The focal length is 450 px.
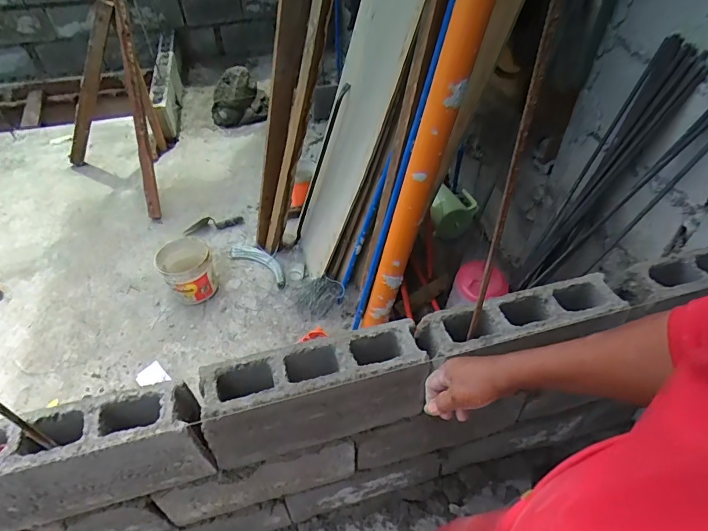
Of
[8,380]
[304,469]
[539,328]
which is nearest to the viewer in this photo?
[539,328]

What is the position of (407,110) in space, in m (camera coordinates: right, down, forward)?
(0.148, -0.434, 1.253)

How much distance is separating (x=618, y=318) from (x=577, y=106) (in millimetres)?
642

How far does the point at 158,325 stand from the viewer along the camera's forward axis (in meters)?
1.730

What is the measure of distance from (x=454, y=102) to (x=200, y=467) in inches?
37.38

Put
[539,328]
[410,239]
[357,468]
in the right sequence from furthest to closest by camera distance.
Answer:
[410,239], [357,468], [539,328]

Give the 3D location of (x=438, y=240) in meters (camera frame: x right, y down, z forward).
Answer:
(0.343, -0.100, 1.821)

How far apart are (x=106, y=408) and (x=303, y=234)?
138.0cm

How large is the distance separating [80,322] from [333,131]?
1241 mm

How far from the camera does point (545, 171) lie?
143.7 cm

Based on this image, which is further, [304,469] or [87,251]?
[87,251]

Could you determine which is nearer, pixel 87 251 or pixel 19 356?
pixel 19 356

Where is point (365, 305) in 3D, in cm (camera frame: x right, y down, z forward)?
(4.2, 14.2, 157.7)

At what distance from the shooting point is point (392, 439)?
96.3 cm

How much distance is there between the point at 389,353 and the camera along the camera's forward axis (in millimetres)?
787

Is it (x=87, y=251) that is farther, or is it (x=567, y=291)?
(x=87, y=251)

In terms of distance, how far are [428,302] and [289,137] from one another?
80.3 centimetres

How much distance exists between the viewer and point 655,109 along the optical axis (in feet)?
3.100

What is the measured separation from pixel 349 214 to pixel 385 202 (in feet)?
0.816

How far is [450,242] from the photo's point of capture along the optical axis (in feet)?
6.033

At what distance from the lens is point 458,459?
47.66 inches

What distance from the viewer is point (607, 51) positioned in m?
1.069

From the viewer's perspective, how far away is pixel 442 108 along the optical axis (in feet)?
3.368
